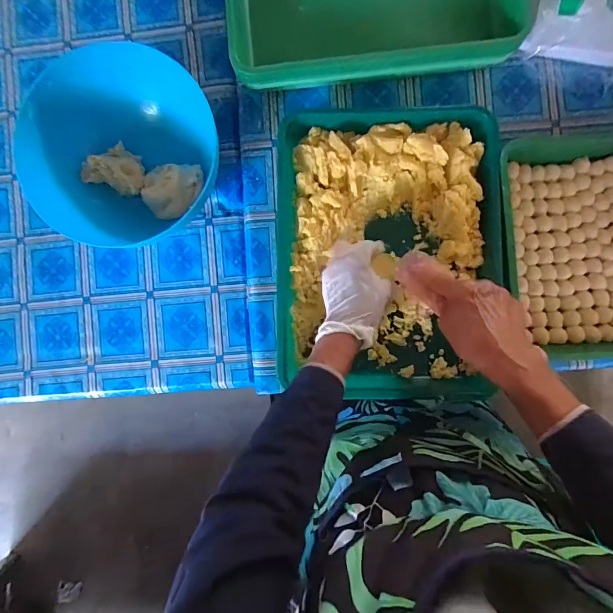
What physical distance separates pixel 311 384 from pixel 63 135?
1.498ft

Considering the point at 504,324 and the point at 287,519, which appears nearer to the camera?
the point at 287,519

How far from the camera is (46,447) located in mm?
1290

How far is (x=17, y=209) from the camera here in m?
0.558

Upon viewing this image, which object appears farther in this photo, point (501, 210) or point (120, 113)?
point (120, 113)

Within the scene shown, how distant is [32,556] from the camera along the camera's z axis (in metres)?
1.159

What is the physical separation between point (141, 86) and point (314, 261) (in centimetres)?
31.5

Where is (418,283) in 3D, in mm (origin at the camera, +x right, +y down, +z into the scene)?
(132, -27, 447)

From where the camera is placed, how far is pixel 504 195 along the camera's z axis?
0.457 meters

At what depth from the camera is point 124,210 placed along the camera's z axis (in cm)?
54.7

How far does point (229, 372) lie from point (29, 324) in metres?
0.301

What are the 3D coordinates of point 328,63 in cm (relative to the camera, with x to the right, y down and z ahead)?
(2.9, -32.1, 49.6)

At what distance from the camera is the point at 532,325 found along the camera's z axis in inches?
18.68

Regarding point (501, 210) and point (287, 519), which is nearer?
point (287, 519)

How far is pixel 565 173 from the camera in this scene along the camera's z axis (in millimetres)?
481

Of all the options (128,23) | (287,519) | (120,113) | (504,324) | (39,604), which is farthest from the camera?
(39,604)

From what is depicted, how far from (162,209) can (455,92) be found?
0.433m

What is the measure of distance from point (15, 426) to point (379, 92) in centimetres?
147.9

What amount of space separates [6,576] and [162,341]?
1153 millimetres

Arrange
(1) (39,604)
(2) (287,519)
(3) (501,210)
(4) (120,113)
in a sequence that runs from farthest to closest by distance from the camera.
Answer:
(1) (39,604) → (4) (120,113) → (3) (501,210) → (2) (287,519)

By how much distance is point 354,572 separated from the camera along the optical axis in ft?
0.697

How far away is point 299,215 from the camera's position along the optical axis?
471 millimetres

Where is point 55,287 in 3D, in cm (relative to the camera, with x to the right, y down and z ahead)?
(-36.6, -2.9, 55.3)
